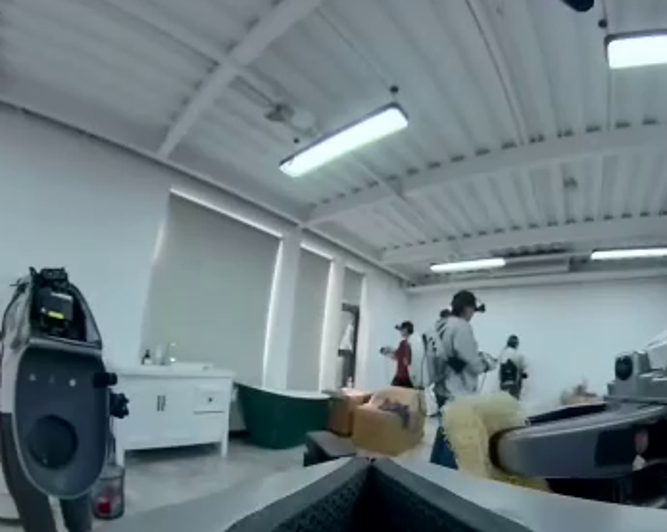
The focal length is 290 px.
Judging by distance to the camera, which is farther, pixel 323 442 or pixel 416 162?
pixel 416 162

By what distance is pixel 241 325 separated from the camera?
3317 mm

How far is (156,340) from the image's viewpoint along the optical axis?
2.553 m

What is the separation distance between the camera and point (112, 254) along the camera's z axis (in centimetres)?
234.9

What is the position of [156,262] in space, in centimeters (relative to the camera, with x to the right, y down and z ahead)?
(-172.7, -8.1, 268.5)

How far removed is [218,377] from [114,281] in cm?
127.4

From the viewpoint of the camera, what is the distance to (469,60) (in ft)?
5.203

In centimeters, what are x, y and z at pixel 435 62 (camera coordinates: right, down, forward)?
(61.1, -133.5, 166.3)

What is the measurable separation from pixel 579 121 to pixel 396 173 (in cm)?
171.4

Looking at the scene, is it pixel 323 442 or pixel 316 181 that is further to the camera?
pixel 316 181

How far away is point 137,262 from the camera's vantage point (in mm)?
2512

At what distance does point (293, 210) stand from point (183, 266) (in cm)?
147.5

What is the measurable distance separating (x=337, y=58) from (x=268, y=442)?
10.808 feet

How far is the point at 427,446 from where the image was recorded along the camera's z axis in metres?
2.820

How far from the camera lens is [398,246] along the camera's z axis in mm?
4767

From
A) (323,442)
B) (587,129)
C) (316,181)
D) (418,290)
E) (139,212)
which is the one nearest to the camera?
(323,442)

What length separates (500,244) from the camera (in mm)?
3680

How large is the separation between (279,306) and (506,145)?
120.12 inches

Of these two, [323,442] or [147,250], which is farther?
[147,250]

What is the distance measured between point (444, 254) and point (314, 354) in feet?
8.093

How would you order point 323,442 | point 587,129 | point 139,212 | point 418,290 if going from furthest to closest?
point 418,290
point 139,212
point 587,129
point 323,442

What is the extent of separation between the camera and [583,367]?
3240 millimetres

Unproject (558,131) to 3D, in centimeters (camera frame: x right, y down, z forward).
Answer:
(174.6, -115.9, 189.6)
